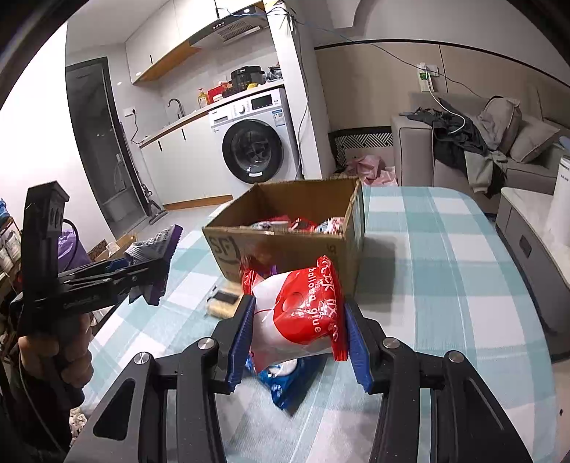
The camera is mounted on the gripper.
(1) Compare the depth of the point at (414,399) and the red-and-white packet seen at (302,308); which is closer to the camera?
Solution: the point at (414,399)
(2) Compare the depth of the blue packet seen at (283,385) and the point at (299,147); which is closer to the camera?
Solution: the blue packet seen at (283,385)
(3) Compare the depth of the point at (448,172) and the point at (312,160); which is closer to the camera?
Solution: the point at (448,172)
(4) Compare the depth of the point at (313,388) and the point at (153,117); which is closer to the camera?
Solution: the point at (313,388)
(5) Estimate the distance from the camera to the point at (386,64). Use centimetres.
Solution: approximately 142.6 cm
(6) Measure the straight-line distance from the point at (448,172) to the blue packet seen at (283,385). Use centimetres.
Solution: approximately 126.3 cm
